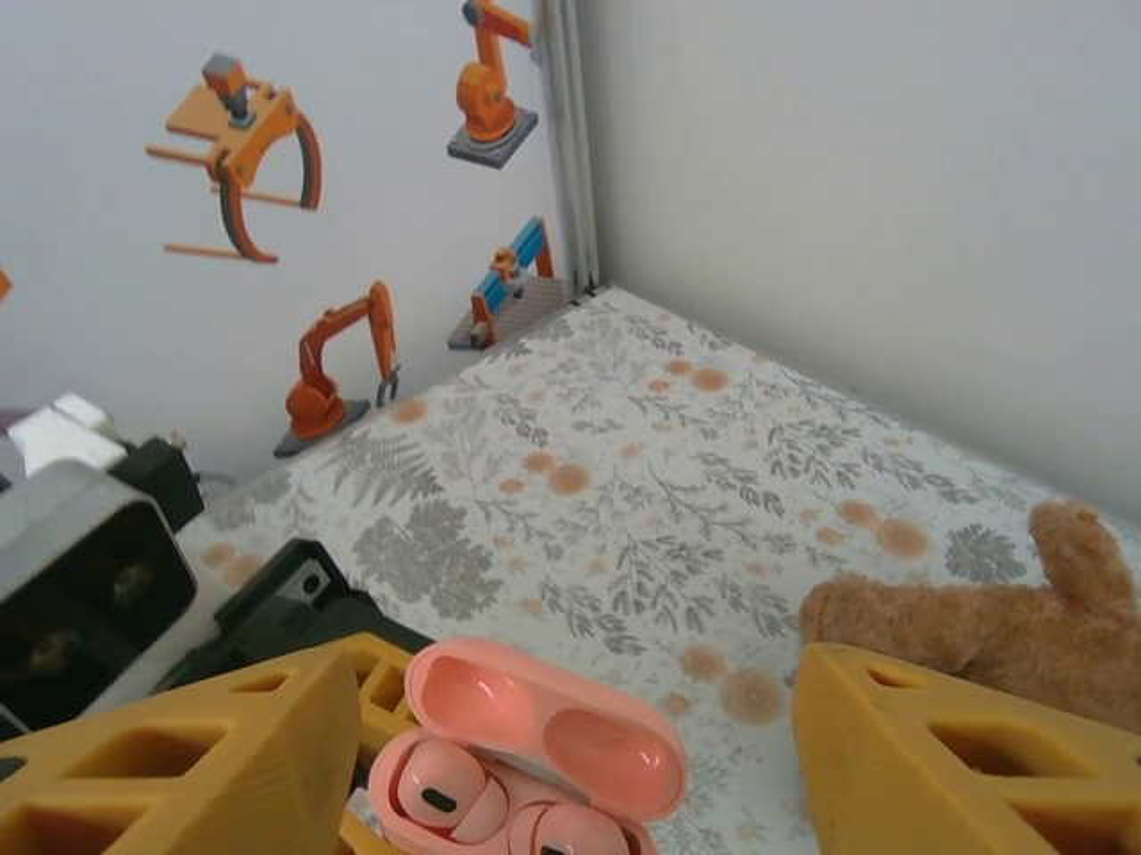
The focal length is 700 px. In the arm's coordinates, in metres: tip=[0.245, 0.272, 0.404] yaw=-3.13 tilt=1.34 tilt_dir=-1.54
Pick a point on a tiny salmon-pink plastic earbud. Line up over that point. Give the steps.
Tiny salmon-pink plastic earbud: at (446, 791)
Where the gripper would land: (609, 847)
Gap right in the picture ≈ -0.030 m
Gap up in the picture ≈ 0.008 m
Picture right, in the arm's axes = (cos(yaw), sin(yaw)) = (cos(-3.13), sin(-3.13)) = (-1.000, -0.012)
Picture up, in the arm's axes = (-sin(yaw), cos(yaw)) = (0.012, -1.000)
Move = gap right × picture right + gap up × picture up = -0.030 × (-1.000, -0.012) + 0.008 × (0.012, -1.000) = (0.030, -0.008) m
Goal = tip + move = (0.245, 0.272) + (0.030, -0.008) = (0.275, 0.264) m
Distance to move = √(0.030² + (-0.008)²) = 0.031 m
Lined up already (within 0.02 m)? 0.031 ≥ 0.02, so no
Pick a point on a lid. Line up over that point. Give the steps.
Lid: at (485, 695)
Where the gripper would land: (609, 847)
Gap right in the picture ≈ -0.024 m
Gap up in the picture ≈ 0.027 m
Picture right, in the arm's axes = (cos(yaw), sin(yaw)) = (cos(-3.13), sin(-3.13)) = (-1.000, -0.012)
Picture up, in the arm's axes = (-sin(yaw), cos(yaw)) = (0.012, -1.000)
Move = gap right × picture right + gap up × picture up = -0.024 × (-1.000, -0.012) + 0.027 × (0.012, -1.000) = (0.024, -0.027) m
Goal = tip + move = (0.245, 0.272) + (0.024, -0.027) = (0.269, 0.245) m
Distance to move = √(0.024² + (-0.027)²) = 0.036 m
Lined up already (within 0.02 m)? 0.036 ≥ 0.02, so no
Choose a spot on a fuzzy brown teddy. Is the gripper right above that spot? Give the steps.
Fuzzy brown teddy: at (1056, 645)
Where the gripper would land: (609, 847)
Gap right in the picture ≈ 0.251 m
Gap up in the picture ≈ 0.182 m
Picture right, in the arm's axes = (cos(yaw), sin(yaw)) = (cos(-3.13), sin(-3.13)) = (-1.000, -0.012)
Picture up, in the arm's axes = (-sin(yaw), cos(yaw)) = (0.012, -1.000)
Move = gap right × picture right + gap up × picture up = 0.251 × (-1.000, -0.012) + 0.182 × (0.012, -1.000) = (-0.249, -0.185) m
Goal = tip + move = (0.245, 0.272) + (-0.249, -0.185) = (-0.004, 0.087) m
Distance to move = √((-0.249)² + (-0.185)²) = 0.310 m
Lined up (within 0.02 m)? 0.310 ≥ 0.02, so no
